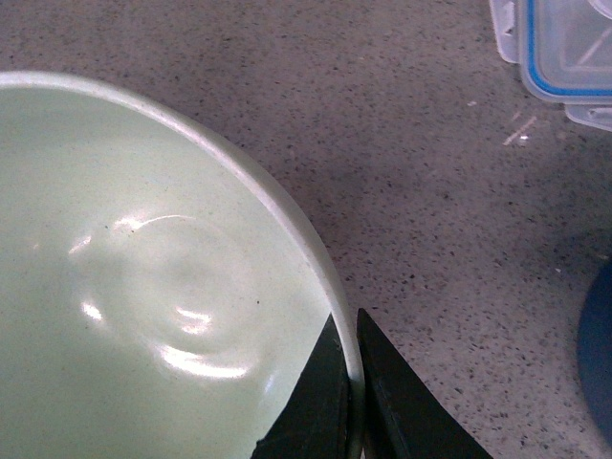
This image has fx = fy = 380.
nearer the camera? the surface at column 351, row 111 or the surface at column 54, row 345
surface at column 54, row 345
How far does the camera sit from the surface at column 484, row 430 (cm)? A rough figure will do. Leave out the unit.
20
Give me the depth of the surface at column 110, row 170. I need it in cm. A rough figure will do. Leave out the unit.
12
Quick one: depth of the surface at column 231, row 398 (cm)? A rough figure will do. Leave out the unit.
14
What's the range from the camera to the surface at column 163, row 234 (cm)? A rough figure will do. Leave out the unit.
14
